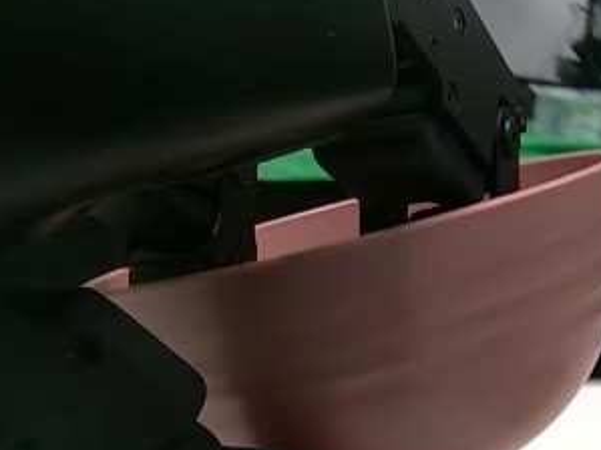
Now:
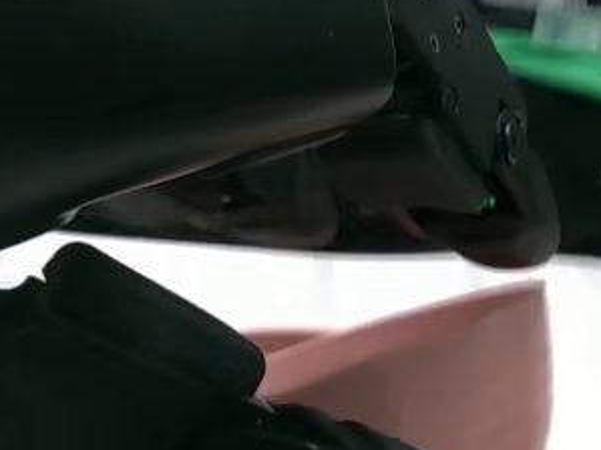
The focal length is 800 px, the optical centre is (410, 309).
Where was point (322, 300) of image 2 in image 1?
out of view
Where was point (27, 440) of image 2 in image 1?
on the gripper
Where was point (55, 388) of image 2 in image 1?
on the gripper
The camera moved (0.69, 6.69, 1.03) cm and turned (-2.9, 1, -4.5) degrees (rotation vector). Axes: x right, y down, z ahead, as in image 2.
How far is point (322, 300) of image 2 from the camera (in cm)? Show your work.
Same point in image 1: out of view, so can't triangulate
Depth by eye ≈ 43.9 cm
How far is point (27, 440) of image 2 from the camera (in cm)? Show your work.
Same point in image 1: it moves with the camera, so can't triangulate
Depth by eye ≈ 8.2 cm
